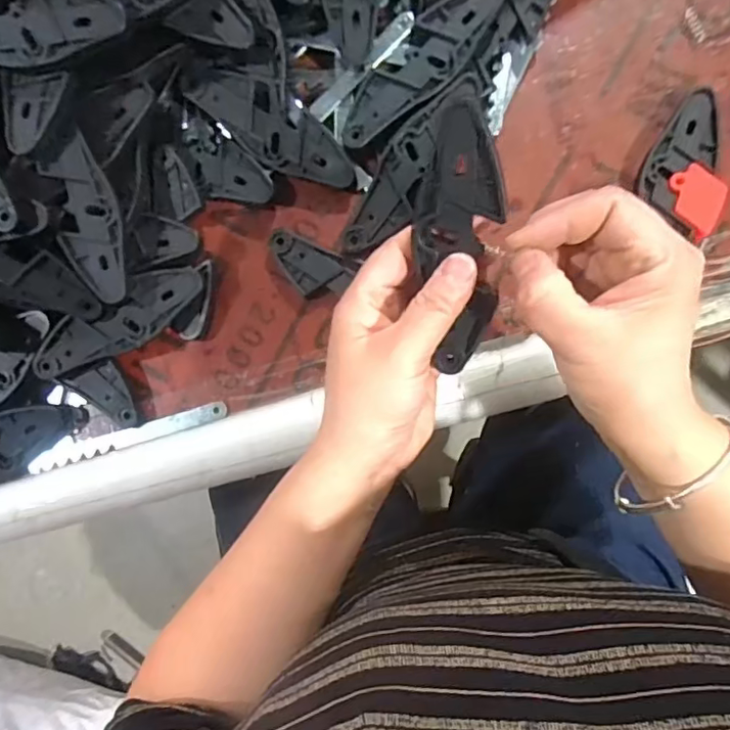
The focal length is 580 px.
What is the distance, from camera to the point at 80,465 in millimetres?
388

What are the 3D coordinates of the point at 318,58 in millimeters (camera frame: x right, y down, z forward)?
(-35, -206, 423)

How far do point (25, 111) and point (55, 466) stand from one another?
0.738 ft

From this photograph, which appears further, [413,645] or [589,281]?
[589,281]

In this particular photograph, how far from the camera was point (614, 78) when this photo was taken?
0.418 meters

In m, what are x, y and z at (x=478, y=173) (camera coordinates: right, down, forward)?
(0.048, -0.081, 0.270)

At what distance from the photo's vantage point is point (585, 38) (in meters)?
0.419

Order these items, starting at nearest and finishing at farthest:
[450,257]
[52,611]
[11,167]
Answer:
[450,257], [11,167], [52,611]

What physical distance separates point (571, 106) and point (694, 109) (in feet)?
0.238

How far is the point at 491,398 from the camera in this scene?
388 mm

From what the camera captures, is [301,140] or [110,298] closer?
[110,298]

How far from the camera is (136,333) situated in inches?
14.99

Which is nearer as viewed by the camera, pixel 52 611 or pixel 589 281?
pixel 589 281

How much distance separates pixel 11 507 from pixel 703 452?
0.420 metres

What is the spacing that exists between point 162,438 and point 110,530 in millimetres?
821

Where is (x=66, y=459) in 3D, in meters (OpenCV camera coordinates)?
(-0.212, 0.068, 0.387)

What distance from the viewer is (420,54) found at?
1.305 ft

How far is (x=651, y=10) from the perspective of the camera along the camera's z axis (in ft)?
1.383

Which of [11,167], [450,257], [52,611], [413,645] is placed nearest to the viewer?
[413,645]

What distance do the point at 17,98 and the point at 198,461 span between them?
0.242m

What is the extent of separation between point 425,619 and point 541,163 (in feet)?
1.012

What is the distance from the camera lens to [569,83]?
1.371 feet

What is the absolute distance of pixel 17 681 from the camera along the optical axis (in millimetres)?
927
